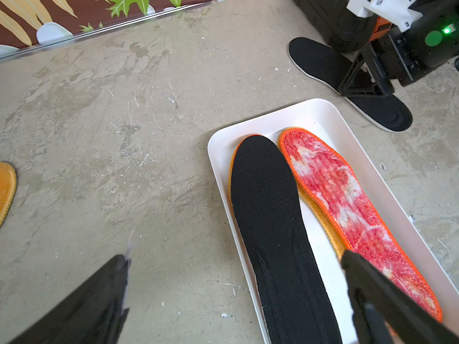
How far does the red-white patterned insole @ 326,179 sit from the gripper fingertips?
22.0 cm.
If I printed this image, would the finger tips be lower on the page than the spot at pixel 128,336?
No.
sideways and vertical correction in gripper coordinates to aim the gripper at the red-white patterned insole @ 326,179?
11.2 cm to the right, then 8.1 cm down.
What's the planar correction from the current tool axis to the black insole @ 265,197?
3.0 cm to the right, then 8.5 cm down.
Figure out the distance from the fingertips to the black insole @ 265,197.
roughly 17.1 cm
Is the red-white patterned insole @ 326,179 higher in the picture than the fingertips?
Yes.
